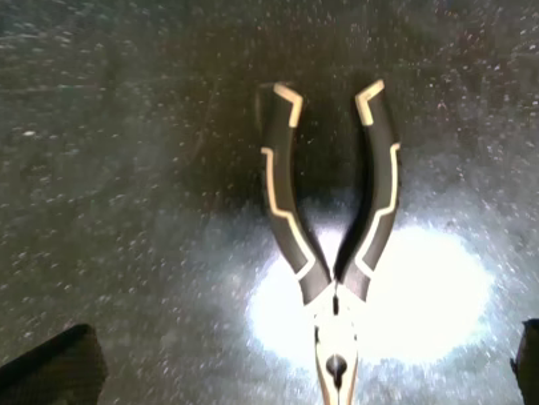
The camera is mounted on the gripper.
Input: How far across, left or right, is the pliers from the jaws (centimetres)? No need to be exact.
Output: right by 1 cm
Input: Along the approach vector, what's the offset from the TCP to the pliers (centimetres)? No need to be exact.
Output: 9 cm
